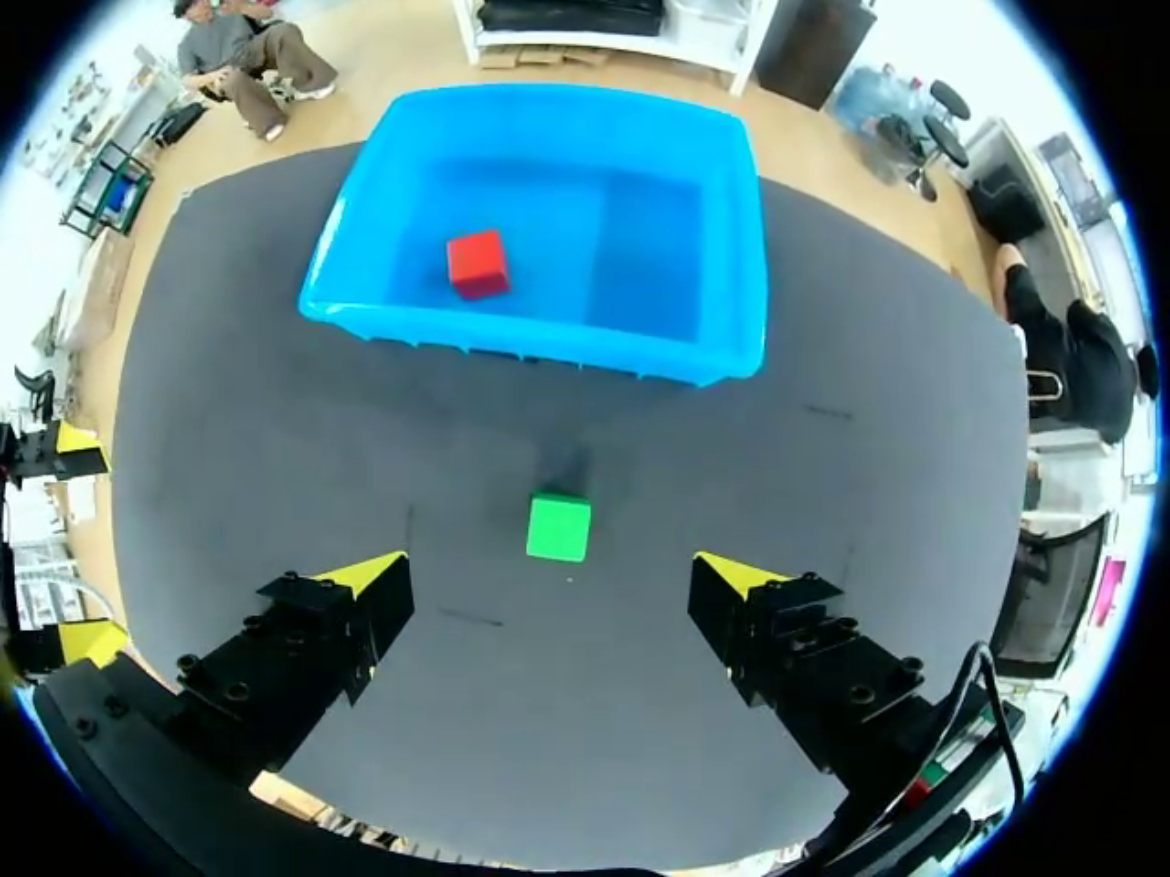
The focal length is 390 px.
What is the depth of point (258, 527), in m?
0.22
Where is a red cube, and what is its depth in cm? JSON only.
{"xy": [478, 269], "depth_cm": 19.8}
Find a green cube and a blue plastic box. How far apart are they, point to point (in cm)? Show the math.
Green cube: at (558, 519), depth ≈ 18.9 cm
Blue plastic box: at (618, 196), depth ≈ 22.9 cm
Difference in the image plane ≈ 20.7 cm
Depth difference = 22.9 − 18.9 = 4.0 cm
Distance = √(difference in the image plane² + depth difference²) = √(20.7² + 4.0²) = 21.1 cm
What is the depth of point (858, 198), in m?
0.99
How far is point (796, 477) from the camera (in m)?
0.22
